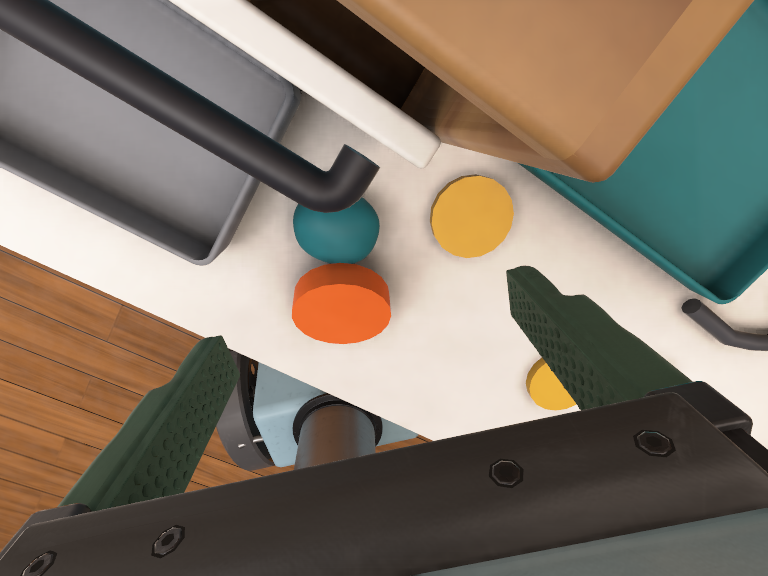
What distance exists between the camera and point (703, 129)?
0.825 ft

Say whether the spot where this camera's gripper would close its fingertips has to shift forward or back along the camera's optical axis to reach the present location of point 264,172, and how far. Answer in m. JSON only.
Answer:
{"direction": "back", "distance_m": 0.029}

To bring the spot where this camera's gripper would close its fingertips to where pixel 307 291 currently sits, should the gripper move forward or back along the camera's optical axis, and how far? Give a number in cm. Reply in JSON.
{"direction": "forward", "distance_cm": 8.7}

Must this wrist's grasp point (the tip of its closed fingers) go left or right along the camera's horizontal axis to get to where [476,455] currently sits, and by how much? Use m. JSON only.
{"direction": "right", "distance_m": 0.020}

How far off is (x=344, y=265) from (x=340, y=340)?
0.063 meters

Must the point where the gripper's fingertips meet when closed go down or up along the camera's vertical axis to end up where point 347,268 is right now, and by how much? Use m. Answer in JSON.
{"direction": "up", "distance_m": 0.027}

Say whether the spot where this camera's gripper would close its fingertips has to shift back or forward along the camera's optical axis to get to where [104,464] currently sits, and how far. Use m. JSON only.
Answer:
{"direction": "back", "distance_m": 0.056}

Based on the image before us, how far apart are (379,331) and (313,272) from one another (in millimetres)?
64

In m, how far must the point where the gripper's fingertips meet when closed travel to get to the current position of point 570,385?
0.075

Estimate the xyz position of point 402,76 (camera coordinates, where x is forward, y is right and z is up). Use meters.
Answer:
(0.225, 0.011, 0.123)

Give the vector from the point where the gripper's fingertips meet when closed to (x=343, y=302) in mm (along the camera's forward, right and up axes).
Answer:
(96, -19, 5)

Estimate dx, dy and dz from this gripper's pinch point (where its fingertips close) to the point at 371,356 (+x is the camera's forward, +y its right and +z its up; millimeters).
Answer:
(157, -3, -40)

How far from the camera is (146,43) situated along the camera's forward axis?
0.701 feet

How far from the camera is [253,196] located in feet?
0.835

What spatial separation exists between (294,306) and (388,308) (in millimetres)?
61

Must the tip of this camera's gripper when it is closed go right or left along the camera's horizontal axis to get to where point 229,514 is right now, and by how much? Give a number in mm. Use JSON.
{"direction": "left", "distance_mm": 17}

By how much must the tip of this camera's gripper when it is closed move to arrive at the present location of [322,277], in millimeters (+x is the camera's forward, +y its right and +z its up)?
(88, -32, 21)

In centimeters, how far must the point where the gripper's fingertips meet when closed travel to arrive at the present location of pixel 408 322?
15.0

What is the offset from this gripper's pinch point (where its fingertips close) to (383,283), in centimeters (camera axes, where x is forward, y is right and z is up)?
(10.6, 0.6, 1.7)

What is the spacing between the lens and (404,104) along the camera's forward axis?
0.224 metres
